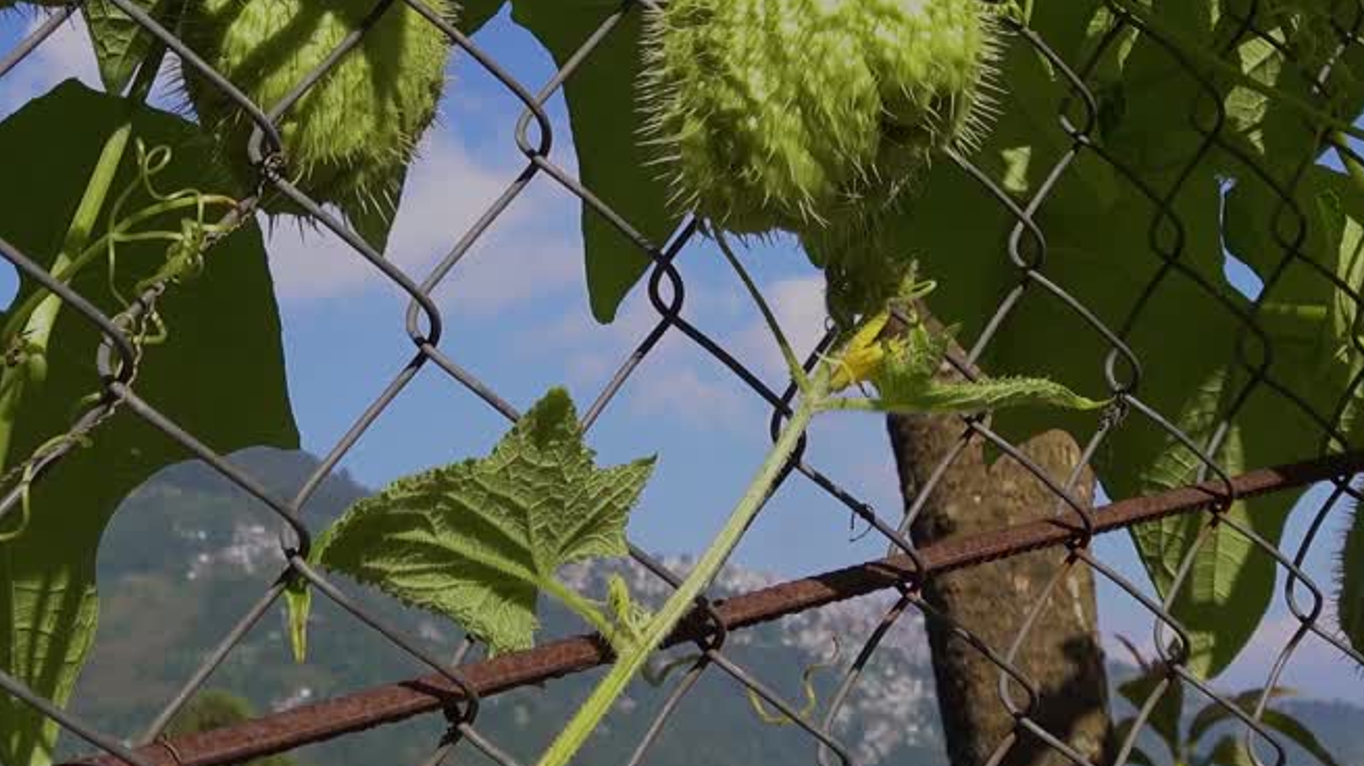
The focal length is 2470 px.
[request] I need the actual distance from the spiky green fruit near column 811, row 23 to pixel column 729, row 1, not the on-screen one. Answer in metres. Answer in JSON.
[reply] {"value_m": 0.027}
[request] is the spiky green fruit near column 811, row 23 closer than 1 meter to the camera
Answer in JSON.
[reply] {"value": true}
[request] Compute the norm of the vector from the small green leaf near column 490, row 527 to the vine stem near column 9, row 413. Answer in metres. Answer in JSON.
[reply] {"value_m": 0.140}
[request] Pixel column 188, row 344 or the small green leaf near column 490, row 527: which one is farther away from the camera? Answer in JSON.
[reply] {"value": "pixel column 188, row 344"}
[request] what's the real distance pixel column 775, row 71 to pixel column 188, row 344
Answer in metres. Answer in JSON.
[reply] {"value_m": 0.225}
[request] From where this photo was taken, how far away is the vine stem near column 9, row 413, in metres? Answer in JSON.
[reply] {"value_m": 0.686}
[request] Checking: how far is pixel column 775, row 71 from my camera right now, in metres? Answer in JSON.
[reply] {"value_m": 0.691}
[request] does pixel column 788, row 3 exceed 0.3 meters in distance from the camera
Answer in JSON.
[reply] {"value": true}
